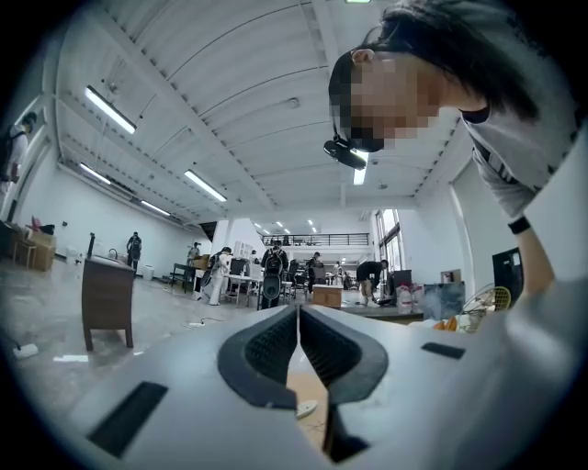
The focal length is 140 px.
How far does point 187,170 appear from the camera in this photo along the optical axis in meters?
2.14

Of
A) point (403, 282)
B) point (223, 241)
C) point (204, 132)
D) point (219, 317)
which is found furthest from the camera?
point (223, 241)

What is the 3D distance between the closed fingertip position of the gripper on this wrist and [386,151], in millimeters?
2728

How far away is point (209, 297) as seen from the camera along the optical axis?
332.9cm

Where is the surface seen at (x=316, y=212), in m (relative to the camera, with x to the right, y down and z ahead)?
(0.548, -0.653, 3.687)

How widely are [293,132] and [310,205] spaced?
204.3 centimetres

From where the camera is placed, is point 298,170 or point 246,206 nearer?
point 298,170

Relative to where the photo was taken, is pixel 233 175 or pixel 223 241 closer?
pixel 233 175

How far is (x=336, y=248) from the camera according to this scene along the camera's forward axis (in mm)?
6001

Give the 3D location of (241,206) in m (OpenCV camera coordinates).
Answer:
(-1.743, -0.965, 4.138)

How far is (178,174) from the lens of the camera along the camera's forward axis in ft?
8.59

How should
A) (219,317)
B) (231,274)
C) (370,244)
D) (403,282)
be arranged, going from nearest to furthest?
(219,317) < (403,282) < (231,274) < (370,244)

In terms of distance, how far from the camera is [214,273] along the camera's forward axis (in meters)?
3.05

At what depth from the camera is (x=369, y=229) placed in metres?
5.85

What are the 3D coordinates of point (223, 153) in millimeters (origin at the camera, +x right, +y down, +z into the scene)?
(-1254, -1435, 2016)

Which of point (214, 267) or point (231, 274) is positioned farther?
point (231, 274)

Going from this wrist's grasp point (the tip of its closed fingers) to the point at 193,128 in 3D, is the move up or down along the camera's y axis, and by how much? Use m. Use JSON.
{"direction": "up", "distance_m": 1.612}

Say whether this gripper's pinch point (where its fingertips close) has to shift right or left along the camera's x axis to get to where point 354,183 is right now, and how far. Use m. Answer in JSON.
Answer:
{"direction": "right", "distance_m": 1.041}

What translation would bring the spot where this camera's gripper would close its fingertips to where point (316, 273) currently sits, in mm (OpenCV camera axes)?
(601, 1055, 3951)

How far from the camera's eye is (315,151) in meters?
2.11

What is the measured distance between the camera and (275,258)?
2549mm

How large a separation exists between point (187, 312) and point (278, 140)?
3447 millimetres

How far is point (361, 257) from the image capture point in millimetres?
5977

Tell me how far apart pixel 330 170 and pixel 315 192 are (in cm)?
81.6

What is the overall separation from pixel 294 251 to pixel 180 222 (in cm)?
506.8

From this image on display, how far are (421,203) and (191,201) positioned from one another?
21.434 feet

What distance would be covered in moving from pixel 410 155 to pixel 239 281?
4.55 metres
